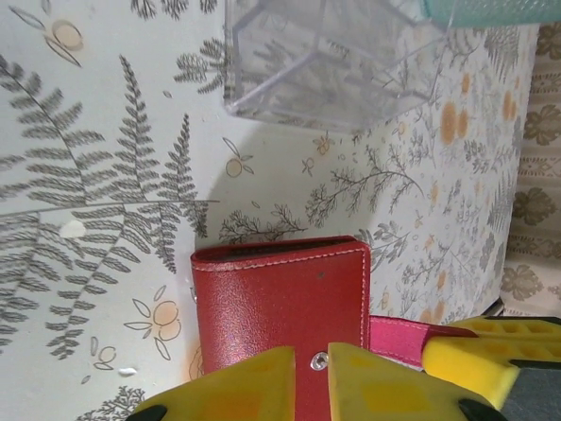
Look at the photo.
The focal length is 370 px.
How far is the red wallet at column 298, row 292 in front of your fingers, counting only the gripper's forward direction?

approximately 5.5 centimetres

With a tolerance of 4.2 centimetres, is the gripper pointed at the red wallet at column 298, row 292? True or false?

true

